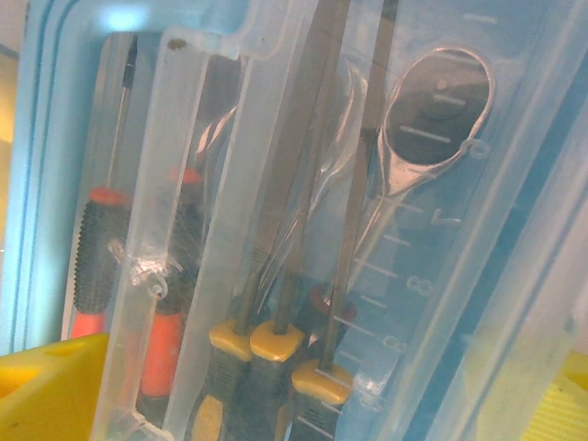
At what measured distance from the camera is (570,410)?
0.060 metres

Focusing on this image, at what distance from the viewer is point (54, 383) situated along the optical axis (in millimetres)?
67

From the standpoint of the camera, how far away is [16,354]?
0.077 m

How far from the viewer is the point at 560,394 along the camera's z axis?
0.206 ft

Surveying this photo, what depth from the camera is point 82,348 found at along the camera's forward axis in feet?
0.259

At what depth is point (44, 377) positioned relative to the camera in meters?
0.067
